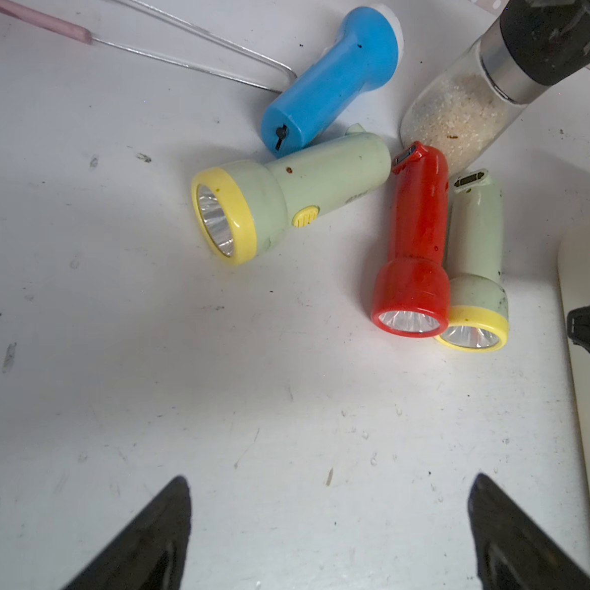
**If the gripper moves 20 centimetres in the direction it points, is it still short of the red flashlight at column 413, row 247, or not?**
nope

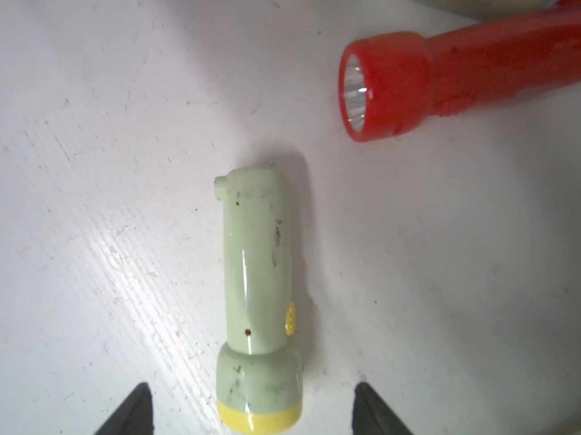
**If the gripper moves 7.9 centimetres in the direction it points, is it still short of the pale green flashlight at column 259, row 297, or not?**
nope

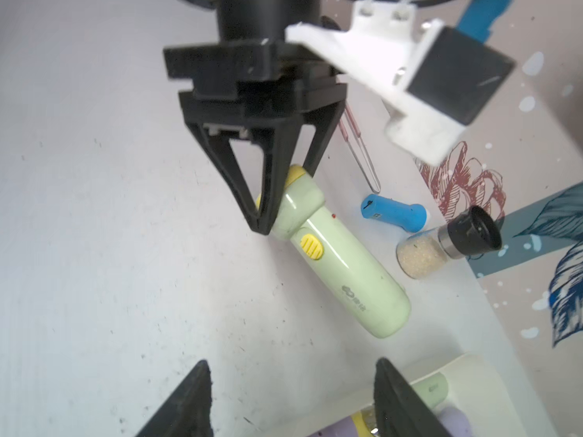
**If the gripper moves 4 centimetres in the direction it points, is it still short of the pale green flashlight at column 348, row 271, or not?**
yep

